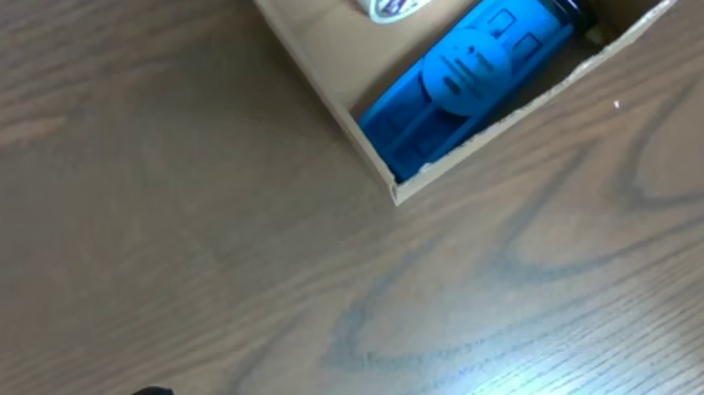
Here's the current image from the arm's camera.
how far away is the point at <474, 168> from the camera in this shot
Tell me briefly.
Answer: Estimated at 0.357m.
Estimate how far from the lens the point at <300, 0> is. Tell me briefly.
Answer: About 0.364m from the camera.
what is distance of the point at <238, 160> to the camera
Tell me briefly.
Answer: 0.375m.
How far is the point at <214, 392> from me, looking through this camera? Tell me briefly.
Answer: Around 0.360m.
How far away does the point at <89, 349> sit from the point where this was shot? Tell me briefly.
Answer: I'd estimate 0.372m.
